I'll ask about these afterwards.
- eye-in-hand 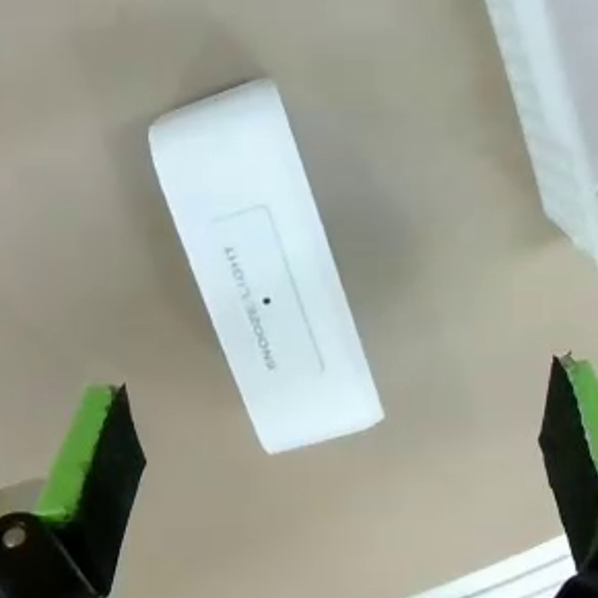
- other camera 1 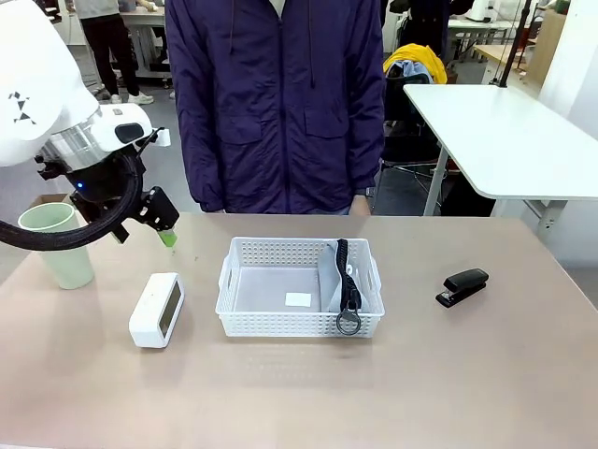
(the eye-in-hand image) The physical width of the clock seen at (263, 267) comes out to 0.047 meters.
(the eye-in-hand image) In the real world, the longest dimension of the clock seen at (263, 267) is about 0.134 meters.
